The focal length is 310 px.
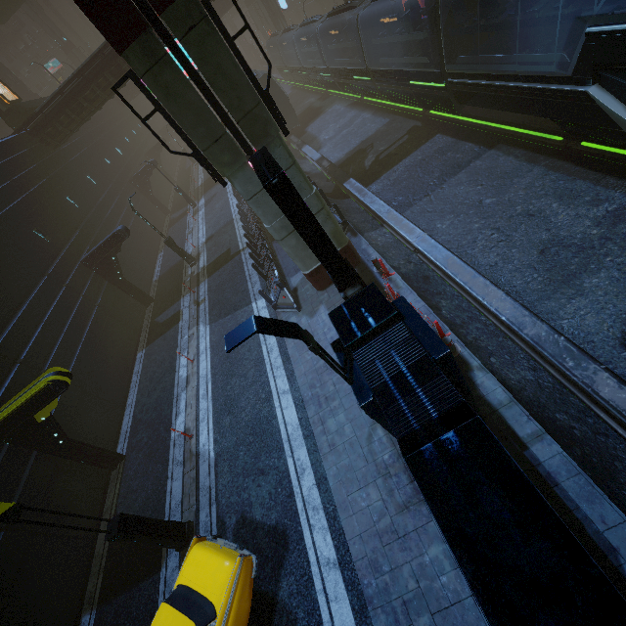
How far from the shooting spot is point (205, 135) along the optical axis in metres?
8.63

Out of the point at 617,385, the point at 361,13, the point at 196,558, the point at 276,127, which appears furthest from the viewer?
the point at 361,13

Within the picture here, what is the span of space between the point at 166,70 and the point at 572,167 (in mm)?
13470

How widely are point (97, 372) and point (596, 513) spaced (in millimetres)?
19369

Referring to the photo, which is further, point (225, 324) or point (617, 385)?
point (225, 324)

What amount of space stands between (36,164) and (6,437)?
20134 mm

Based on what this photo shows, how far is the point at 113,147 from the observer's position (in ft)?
118

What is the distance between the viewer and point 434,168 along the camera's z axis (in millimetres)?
15719

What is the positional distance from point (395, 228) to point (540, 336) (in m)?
7.33

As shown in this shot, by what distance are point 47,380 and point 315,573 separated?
9731mm

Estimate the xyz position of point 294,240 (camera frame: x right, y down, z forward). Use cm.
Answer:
(-65, -263, 1128)

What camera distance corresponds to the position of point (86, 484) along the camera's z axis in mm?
12641

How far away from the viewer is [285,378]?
11.4 meters

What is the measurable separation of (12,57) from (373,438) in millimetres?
105892

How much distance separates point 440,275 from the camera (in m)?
11.4

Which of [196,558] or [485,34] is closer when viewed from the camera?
[196,558]

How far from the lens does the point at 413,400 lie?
4.72 m

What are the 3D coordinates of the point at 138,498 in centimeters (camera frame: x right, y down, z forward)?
(-658, 699, 1180)

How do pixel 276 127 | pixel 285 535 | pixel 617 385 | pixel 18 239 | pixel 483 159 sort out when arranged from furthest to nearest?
pixel 18 239
pixel 483 159
pixel 276 127
pixel 285 535
pixel 617 385

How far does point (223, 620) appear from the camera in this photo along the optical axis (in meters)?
6.23

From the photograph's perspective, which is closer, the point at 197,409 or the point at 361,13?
the point at 197,409

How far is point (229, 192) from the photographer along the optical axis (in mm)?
28453

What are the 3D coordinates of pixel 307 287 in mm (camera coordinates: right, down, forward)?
(-237, -1143, 13805)
